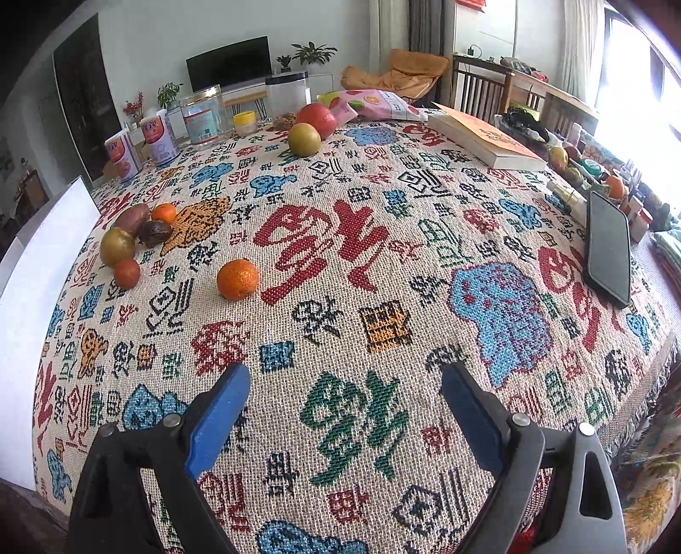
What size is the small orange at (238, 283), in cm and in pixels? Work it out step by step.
Actual size ≈ 3.0 cm
Opposite edges: (238, 259), (238, 300)
Size in pixels = 300 - 259 = 41 px
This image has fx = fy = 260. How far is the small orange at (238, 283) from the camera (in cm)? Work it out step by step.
Depth = focal length × actual size / size in pixels = 260 × 3.0 / 41 = 19.0 cm
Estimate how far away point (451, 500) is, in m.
0.102
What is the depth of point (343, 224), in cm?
23.9
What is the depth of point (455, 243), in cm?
22.0
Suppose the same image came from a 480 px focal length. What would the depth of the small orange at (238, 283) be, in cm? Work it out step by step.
Depth = focal length × actual size / size in pixels = 480 × 3.0 / 41 = 35.1 cm
